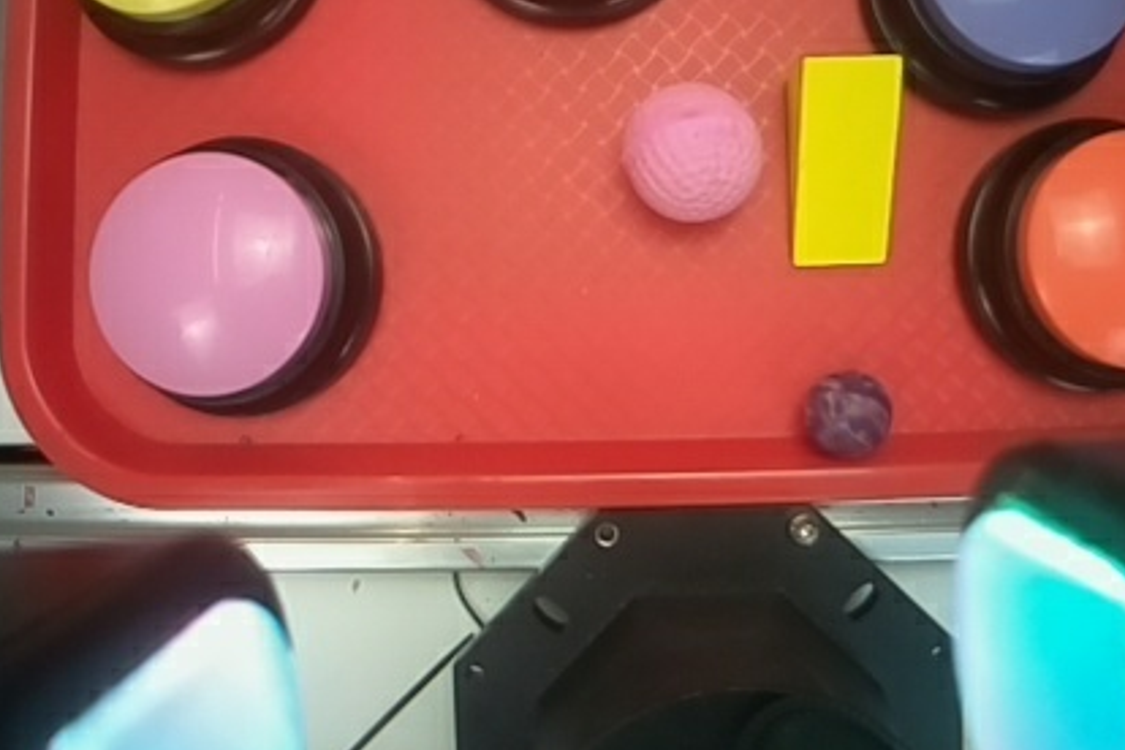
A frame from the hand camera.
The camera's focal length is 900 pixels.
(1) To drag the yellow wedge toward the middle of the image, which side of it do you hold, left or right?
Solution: left
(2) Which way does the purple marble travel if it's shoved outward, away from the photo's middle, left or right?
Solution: right
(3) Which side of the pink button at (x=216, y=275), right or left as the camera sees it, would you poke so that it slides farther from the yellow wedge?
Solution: right
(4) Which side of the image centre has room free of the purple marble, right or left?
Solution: left
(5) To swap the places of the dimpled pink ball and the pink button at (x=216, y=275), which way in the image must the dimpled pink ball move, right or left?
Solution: left
